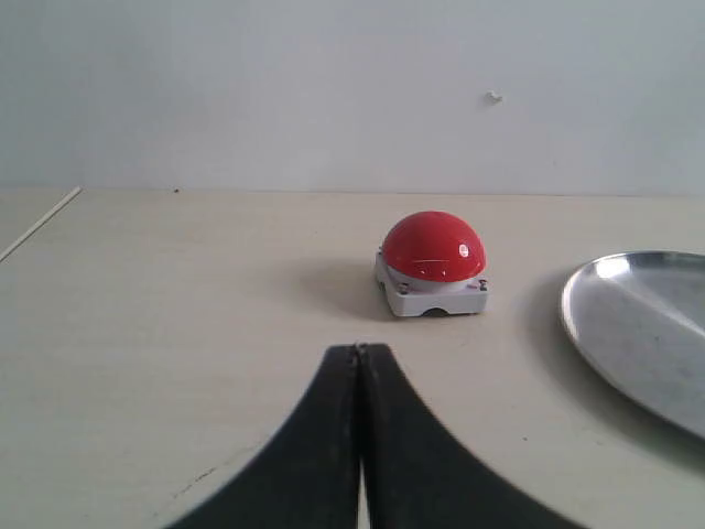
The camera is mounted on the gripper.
[INFO] width of the red button at 435,246: 100 mm
[INFO] true distance the plate at 644,332 to the red button at 435,246: 186 mm
